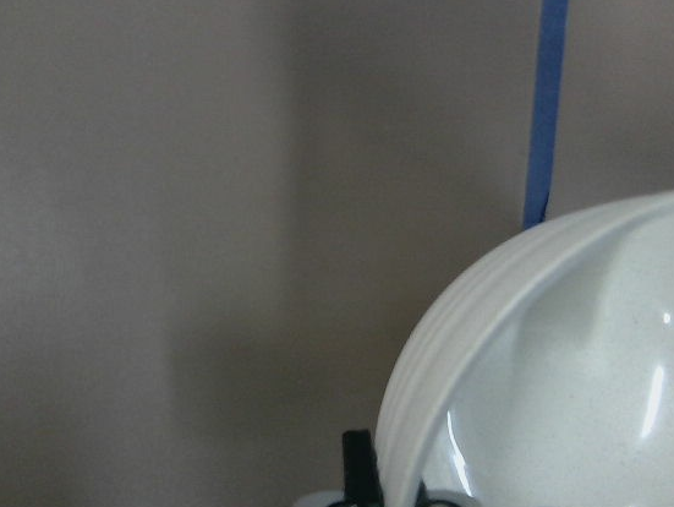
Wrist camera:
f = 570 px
distance from camera to the spot at pixel <149, 331>, in m? Return JSON.
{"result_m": 0.161}
How far is the spot at pixel <423, 387> from where the picture was taken, in m? Return JSON.
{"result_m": 0.119}
What is the distance between the camera and the spot at pixel <609, 157>, in m? Return JSON.
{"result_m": 0.199}
